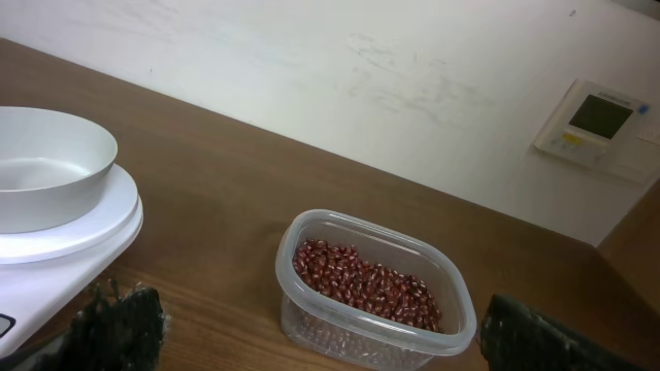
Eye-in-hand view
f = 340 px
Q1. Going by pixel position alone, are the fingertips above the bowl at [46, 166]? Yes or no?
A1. No.

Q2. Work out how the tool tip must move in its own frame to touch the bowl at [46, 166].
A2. The gripper should go 9.7 inches to the left, 1.4 inches down and 7.8 inches forward.

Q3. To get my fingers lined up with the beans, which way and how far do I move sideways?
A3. It comes to 1.2 inches to the right.

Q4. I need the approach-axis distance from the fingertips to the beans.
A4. Looks like 6.1 inches.

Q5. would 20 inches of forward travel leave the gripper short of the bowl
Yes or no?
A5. No.

